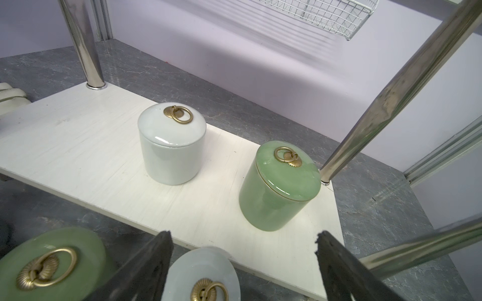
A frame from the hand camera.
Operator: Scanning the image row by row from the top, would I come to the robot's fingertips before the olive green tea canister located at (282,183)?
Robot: no
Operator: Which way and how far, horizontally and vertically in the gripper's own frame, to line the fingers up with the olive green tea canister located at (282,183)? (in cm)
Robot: right: 4.0 cm / down: 2.1 cm
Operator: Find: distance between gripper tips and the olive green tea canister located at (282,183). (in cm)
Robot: 8.9 cm
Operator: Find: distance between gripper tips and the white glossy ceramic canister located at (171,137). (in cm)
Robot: 13.0 cm
